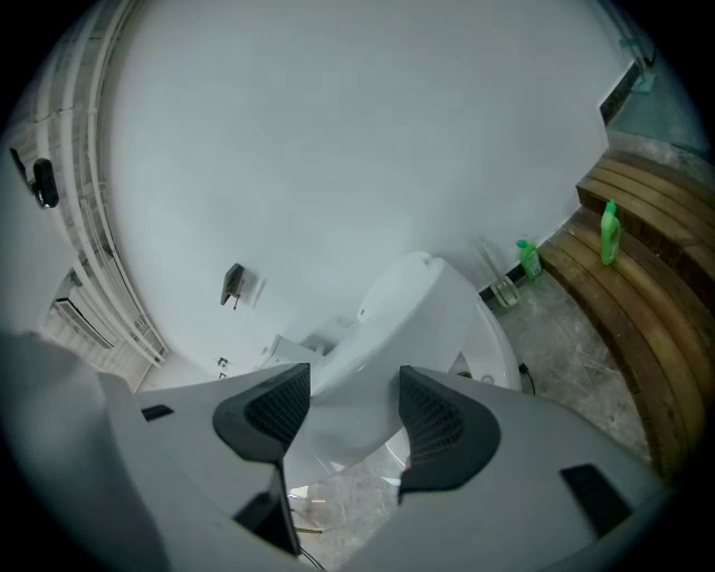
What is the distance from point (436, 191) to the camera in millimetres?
472

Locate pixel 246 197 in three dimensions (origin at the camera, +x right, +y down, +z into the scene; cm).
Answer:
(-41.6, -33.1, 54.3)

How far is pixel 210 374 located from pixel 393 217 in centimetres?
470.2

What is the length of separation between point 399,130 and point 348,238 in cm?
39.4

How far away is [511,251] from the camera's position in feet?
1.79

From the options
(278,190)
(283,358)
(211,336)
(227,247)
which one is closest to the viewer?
(278,190)

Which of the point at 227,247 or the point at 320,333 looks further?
the point at 320,333

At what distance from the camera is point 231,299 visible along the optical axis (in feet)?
3.09

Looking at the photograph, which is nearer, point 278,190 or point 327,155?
point 327,155

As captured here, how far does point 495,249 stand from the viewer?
1.822ft

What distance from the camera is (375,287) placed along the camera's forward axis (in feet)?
2.18

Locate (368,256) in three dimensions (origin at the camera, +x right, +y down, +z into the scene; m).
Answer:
(0.053, -0.105, 0.656)

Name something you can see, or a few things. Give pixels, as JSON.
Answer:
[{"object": "lid", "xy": [391, 324]}, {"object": "seat ring", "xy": [492, 356]}]

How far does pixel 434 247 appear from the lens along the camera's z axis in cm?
59.4

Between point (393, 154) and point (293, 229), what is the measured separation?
17.27 inches

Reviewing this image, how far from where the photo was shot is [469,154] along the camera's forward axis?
1.244ft

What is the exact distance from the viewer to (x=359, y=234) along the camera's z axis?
1.971 feet

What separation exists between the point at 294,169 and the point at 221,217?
1.352ft
